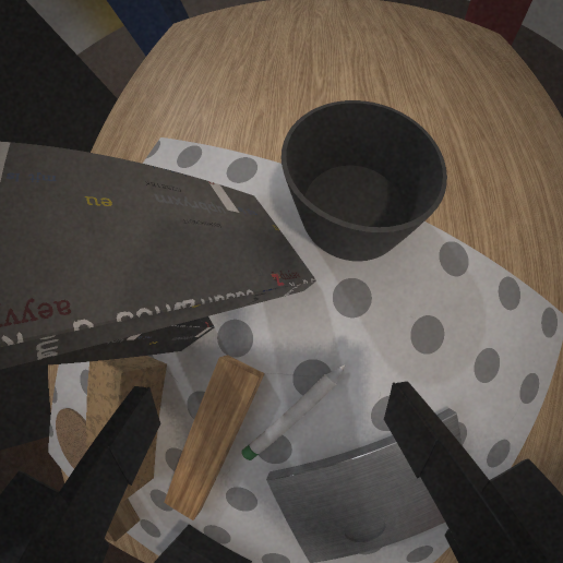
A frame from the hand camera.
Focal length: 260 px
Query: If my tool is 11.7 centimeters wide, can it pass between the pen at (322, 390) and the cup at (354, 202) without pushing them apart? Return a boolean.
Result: false
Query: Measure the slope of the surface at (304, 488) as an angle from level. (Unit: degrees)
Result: 0 degrees
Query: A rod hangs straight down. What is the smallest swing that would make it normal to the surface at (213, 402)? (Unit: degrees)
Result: 0 degrees
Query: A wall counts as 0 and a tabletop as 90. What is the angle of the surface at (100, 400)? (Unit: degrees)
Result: 90 degrees
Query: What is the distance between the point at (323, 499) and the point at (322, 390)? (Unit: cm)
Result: 8.3 centimeters
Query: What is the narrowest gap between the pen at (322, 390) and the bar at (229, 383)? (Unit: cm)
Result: 0.9 centimeters
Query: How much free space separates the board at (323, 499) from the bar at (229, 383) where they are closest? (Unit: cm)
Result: 3.3 centimeters
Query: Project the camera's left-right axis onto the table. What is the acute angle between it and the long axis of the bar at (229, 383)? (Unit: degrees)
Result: 66 degrees
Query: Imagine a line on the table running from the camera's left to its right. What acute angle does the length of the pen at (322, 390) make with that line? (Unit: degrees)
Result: 46 degrees
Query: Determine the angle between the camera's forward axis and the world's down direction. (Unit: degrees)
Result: 14 degrees
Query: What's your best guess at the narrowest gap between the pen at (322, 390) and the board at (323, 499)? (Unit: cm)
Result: 1.7 centimeters
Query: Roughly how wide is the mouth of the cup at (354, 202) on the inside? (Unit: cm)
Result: 8.1 centimeters
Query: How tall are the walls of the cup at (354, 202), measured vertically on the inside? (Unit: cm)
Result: 6.1 centimeters
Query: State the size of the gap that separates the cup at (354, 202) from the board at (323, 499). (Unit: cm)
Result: 11.9 centimeters
